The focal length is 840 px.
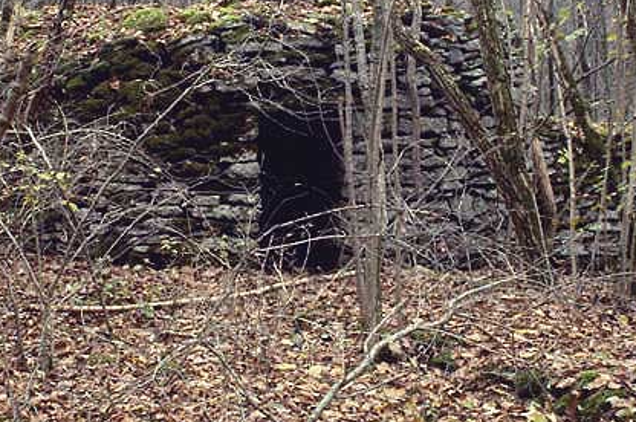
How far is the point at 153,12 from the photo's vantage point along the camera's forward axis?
8.74 m

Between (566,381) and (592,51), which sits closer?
(566,381)

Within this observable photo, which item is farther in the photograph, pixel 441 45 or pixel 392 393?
pixel 441 45

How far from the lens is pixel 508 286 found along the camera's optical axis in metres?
5.71

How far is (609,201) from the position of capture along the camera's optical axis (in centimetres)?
838

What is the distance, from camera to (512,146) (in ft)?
22.0

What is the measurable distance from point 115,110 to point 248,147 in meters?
1.33

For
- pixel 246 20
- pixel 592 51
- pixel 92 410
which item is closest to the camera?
pixel 92 410

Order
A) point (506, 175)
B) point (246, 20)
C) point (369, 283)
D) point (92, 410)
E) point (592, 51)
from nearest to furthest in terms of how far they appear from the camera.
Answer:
point (92, 410) → point (369, 283) → point (506, 175) → point (246, 20) → point (592, 51)

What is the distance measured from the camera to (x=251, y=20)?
831 cm

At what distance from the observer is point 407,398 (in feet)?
16.7

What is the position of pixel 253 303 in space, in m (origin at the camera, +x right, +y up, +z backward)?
(-0.46, -0.65, -5.92)

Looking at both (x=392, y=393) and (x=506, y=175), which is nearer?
(x=392, y=393)

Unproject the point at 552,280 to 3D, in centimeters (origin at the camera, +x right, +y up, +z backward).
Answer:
(166, -49, -601)

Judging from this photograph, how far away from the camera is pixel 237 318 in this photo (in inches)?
194

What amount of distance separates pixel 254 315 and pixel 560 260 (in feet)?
11.9

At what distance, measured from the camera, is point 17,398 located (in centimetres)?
423

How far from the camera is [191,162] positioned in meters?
8.20

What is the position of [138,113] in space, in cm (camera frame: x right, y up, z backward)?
(-170, 92, -791)

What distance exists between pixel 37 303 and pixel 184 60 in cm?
314

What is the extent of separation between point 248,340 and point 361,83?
6.35 ft

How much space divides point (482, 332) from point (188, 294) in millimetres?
2301

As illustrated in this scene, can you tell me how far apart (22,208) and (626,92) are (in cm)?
512
